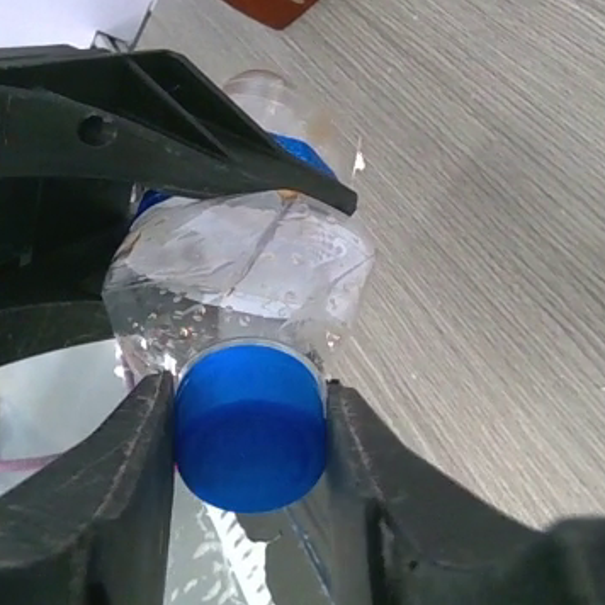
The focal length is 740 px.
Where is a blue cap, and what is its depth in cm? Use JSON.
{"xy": [250, 435], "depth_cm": 13.3}
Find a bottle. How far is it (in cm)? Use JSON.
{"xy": [240, 271], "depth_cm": 16.4}
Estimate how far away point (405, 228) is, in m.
0.389
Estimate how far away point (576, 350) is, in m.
0.307
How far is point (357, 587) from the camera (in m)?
0.100
